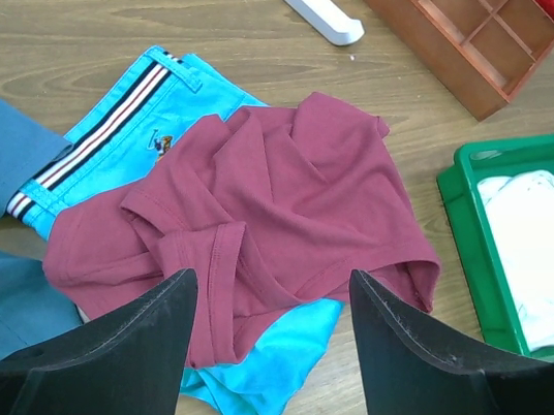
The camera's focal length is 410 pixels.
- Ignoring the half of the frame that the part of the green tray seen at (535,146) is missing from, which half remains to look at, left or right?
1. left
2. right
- 2.
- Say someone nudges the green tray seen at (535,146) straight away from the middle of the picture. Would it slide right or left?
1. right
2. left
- 1.
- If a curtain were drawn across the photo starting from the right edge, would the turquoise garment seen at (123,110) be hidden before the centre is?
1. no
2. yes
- 1.
